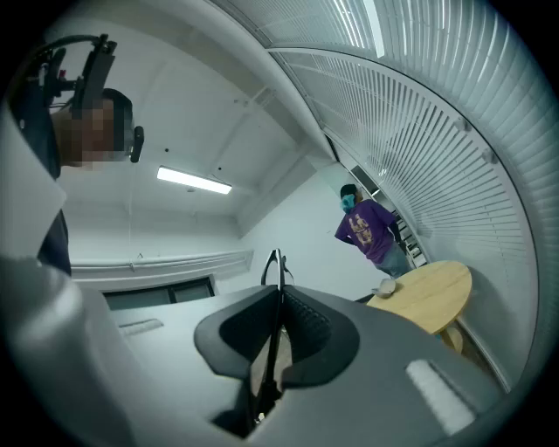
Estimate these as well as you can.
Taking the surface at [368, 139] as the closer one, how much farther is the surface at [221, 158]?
Depth difference is 154 cm.
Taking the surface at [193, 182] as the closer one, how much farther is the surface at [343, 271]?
Depth difference is 43 cm.
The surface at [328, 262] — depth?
About 237 cm from the camera.
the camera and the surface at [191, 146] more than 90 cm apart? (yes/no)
Yes.
